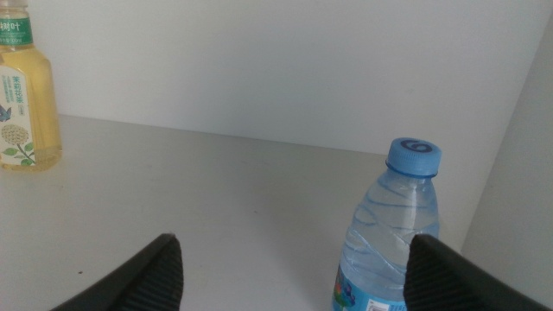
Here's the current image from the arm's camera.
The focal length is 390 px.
Now determine: the spot at pixel column 6, row 131 or the spot at pixel column 389, row 226, which is farther from the camera?

the spot at pixel column 6, row 131

which is deeper the spot at pixel column 505, row 187 or the spot at pixel column 3, row 103

the spot at pixel column 505, row 187

please estimate depth for the spot at pixel column 155, row 17

about 0.577 meters

From where this photo was taken, how far away is the spot at pixel column 479, row 211?

about 0.658 meters

